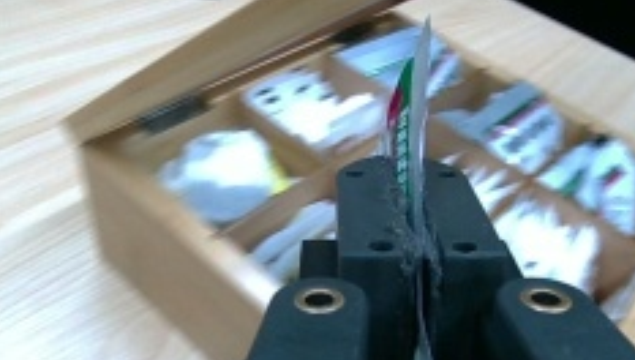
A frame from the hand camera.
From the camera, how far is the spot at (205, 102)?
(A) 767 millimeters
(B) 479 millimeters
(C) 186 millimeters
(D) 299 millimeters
D
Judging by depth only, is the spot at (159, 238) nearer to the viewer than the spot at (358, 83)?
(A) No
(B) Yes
B
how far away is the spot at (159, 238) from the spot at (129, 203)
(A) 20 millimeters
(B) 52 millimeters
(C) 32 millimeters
A
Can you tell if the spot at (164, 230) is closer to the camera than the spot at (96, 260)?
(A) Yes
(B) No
A
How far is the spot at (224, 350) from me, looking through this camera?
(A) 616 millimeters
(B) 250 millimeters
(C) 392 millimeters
B
